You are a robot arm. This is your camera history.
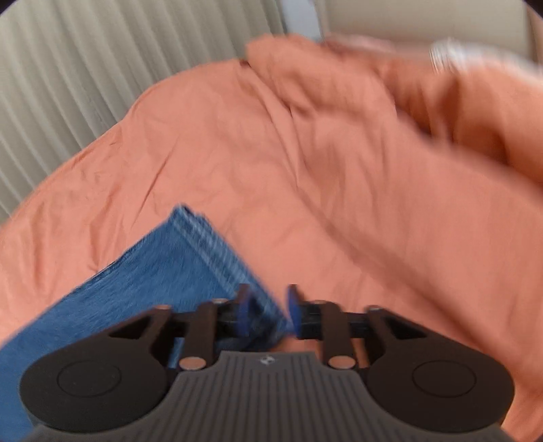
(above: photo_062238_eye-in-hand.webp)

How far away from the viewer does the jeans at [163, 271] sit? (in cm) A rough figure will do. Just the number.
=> 22
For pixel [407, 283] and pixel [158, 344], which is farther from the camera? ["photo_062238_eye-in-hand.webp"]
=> pixel [407, 283]
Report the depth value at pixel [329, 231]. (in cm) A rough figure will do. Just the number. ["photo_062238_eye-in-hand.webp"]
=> 21
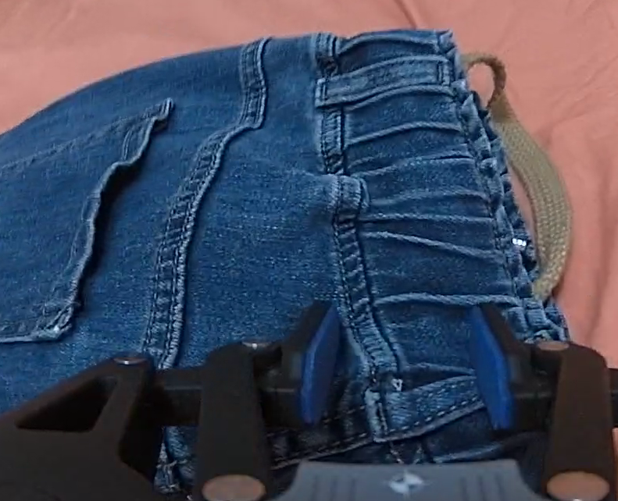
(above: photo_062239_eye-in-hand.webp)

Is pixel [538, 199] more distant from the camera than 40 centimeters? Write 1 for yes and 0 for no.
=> 0
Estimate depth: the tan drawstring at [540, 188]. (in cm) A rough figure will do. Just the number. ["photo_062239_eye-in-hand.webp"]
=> 22
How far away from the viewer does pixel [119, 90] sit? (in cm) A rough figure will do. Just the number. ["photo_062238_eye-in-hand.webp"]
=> 88
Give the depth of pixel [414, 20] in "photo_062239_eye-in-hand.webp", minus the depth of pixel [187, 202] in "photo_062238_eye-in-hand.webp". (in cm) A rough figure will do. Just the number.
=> 9
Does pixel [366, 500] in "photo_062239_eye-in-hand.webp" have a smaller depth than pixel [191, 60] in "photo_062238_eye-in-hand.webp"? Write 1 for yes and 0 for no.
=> 1
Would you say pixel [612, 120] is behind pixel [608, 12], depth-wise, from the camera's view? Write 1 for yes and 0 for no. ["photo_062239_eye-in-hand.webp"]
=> 0
